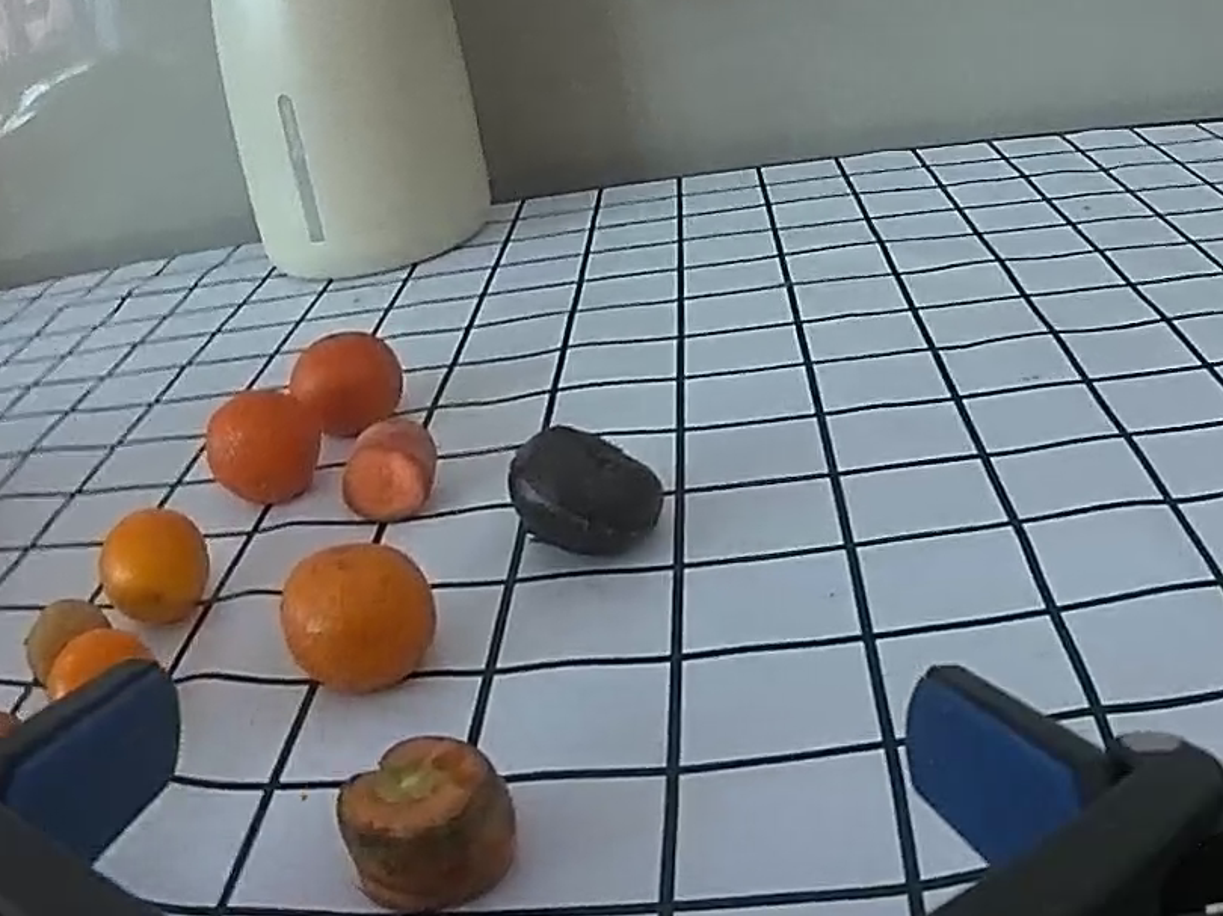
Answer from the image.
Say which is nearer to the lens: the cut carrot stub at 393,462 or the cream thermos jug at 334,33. cut carrot stub
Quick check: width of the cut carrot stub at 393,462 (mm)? 29
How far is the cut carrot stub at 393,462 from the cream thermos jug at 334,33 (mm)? 292
